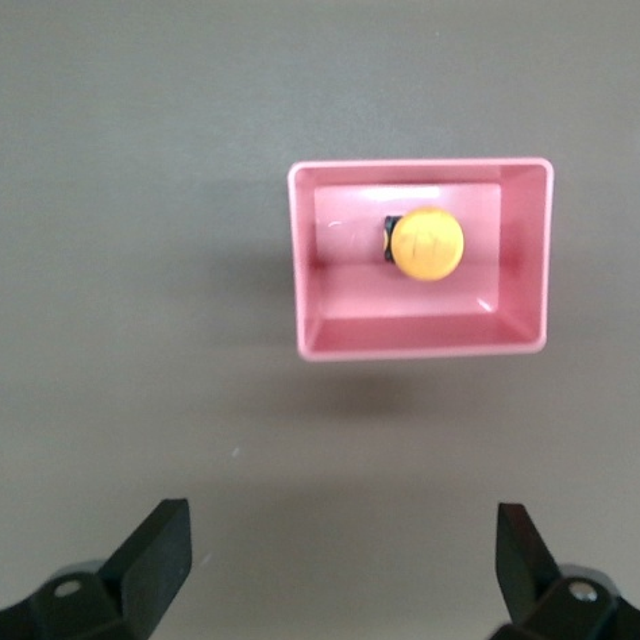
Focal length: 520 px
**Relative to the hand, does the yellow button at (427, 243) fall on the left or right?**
right

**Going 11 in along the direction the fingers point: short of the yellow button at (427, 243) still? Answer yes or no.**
no

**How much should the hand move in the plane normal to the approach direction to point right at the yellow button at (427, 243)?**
right by 3.5 cm / up by 9.0 cm

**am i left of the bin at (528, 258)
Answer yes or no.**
yes

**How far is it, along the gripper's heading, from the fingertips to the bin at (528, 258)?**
16.9 cm

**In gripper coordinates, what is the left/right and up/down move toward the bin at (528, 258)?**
right by 10.3 cm / up by 8.2 cm

